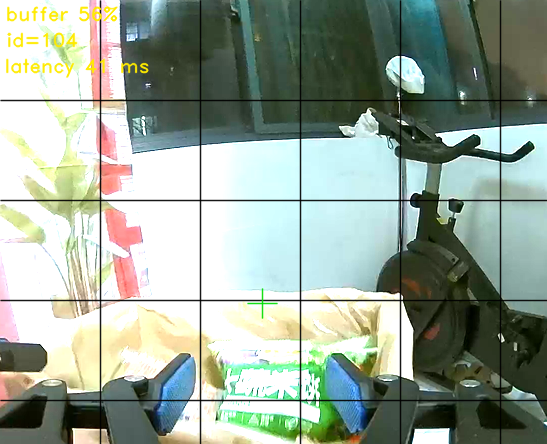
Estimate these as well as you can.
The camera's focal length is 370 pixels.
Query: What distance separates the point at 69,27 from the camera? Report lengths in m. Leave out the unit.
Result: 0.690
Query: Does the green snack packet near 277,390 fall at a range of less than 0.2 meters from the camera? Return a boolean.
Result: false
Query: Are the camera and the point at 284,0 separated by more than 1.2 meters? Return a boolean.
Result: true
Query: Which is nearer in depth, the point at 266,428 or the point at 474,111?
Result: point at 266,428
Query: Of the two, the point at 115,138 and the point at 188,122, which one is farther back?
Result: point at 188,122
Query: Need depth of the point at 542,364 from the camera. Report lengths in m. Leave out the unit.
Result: 0.827
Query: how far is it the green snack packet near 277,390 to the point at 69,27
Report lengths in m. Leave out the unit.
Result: 0.873
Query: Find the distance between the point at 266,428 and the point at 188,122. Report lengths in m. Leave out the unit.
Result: 1.320
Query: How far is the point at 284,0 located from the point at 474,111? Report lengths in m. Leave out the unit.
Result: 0.991
